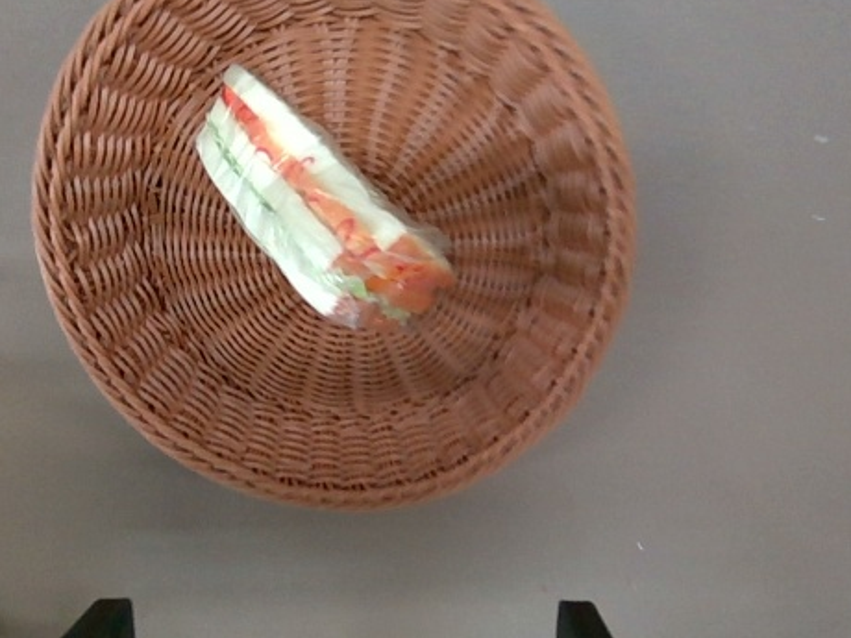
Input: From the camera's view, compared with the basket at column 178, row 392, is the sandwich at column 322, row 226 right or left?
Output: Right.
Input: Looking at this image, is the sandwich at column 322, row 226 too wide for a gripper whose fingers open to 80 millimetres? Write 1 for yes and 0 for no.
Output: 0
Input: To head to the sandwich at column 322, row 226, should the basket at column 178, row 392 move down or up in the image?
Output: Up.
